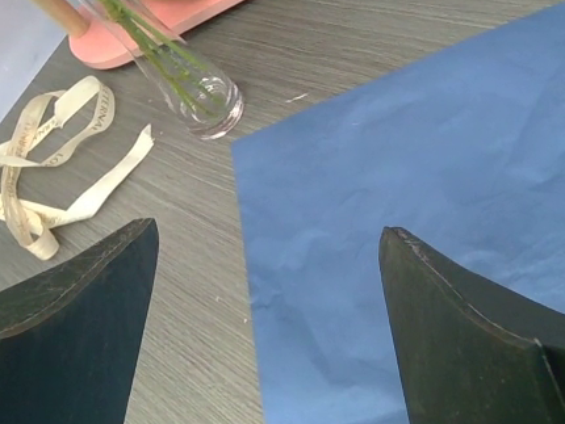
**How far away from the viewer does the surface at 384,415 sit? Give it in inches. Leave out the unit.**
13.8

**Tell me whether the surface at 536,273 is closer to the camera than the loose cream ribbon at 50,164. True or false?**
True.

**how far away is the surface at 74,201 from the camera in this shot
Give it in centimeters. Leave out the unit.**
56.6

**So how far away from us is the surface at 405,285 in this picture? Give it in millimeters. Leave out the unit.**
124

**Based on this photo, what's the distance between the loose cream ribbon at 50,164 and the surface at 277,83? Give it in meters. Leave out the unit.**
0.297

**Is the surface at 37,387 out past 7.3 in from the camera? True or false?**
False.

